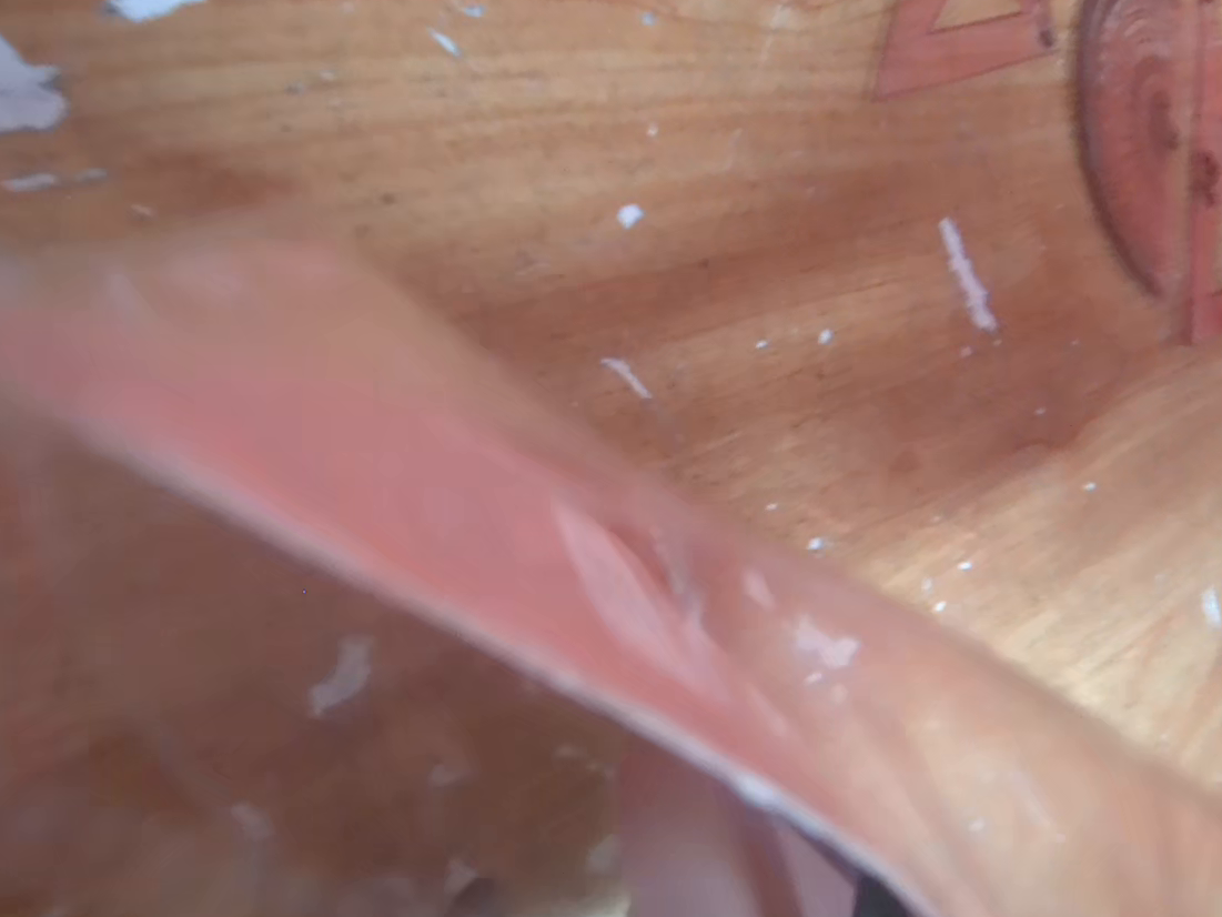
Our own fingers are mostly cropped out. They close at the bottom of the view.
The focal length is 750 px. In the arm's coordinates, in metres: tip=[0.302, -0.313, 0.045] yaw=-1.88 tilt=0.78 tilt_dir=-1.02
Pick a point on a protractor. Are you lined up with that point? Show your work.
Protractor: pixel (1135, 127)
Spot straight below the gripper: (575, 848)
Error right in the image ≈ 0.181 m
Error up in the image ≈ 0.165 m
Image right, in the arm's axes = (cos(yaw), sin(yaw)) = (cos(-1.88), sin(-1.88)) = (-0.304, -0.953)
Image up, in the arm's axes = (-sin(yaw), cos(yaw)) = (0.953, -0.304)
Move = error right · image right + error up · image up = 0.181 · (-0.304, -0.953) + 0.165 · (0.953, -0.304) = (0.102, -0.223) m
New position = tip + move = (0.302, -0.313) + (0.102, -0.223) = (0.404, -0.536) m
Length of the move = √(0.102² + (-0.223)²) = 0.245 m
Lined up (within 0.02 m)? 0.245 ≥ 0.02, so no
